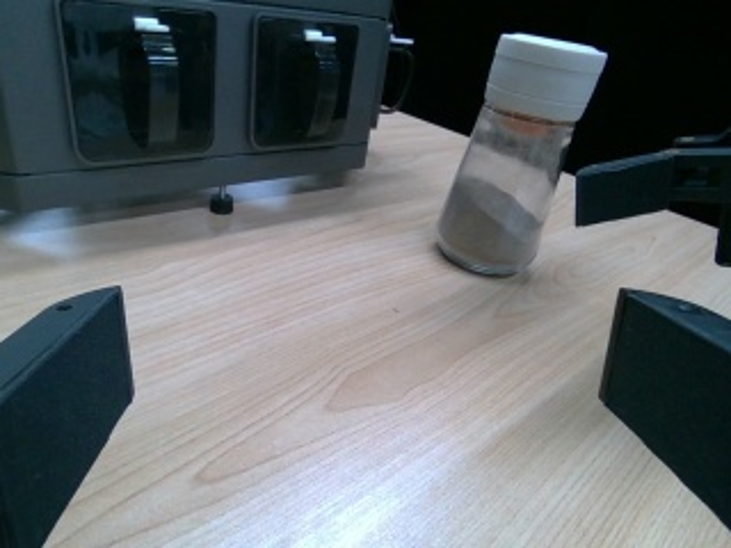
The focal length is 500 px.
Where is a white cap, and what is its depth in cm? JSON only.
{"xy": [542, 76], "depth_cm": 26.8}
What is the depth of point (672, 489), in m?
0.19
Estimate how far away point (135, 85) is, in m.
0.27
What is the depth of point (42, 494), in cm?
6.8
